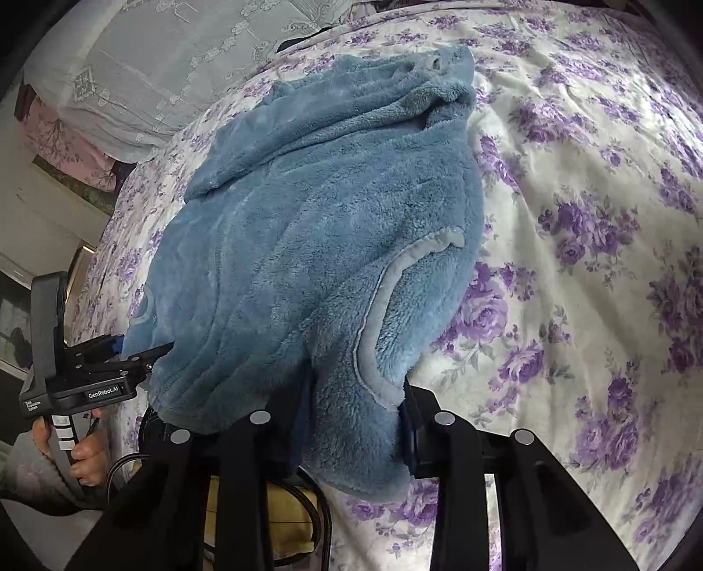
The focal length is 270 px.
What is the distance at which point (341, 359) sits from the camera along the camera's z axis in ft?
0.32

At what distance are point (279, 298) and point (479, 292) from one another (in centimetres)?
10.0

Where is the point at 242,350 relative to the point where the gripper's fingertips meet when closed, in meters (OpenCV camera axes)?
(-0.063, -0.008, 0.011)

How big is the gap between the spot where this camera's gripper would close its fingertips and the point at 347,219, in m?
0.08

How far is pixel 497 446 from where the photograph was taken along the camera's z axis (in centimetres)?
6.6

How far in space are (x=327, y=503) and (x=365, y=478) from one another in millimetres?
40

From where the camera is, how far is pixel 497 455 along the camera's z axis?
0.06 metres

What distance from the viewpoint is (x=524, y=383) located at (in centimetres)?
9.7

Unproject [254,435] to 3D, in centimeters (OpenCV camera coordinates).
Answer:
(-2.9, 3.9, 6.7)

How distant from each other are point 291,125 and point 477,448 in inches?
10.09

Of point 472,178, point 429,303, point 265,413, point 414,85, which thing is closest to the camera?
point 265,413

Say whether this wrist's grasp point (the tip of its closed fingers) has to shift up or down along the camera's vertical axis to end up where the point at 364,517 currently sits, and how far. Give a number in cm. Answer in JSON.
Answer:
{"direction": "down", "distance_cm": 6.0}

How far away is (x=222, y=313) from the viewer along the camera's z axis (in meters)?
0.16

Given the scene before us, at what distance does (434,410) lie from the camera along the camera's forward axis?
0.08m

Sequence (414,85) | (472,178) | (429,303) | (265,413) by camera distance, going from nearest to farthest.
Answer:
(265,413) < (429,303) < (472,178) < (414,85)

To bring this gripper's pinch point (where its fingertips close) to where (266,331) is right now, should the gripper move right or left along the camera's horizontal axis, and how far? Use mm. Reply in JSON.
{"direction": "left", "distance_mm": 47}

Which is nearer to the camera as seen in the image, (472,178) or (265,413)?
(265,413)

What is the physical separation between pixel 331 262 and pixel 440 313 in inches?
2.31

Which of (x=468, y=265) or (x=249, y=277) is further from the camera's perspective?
(x=249, y=277)

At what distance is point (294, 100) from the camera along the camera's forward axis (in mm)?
236

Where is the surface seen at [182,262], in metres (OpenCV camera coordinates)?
(-0.174, -0.037, 0.234)

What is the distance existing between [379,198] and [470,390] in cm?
10.4

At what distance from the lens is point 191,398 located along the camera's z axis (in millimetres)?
131

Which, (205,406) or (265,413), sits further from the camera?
(205,406)

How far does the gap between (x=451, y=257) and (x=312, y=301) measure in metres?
0.07

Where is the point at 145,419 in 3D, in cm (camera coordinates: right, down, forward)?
(-14.7, 8.5, 13.4)

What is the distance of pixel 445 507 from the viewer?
0.04 m
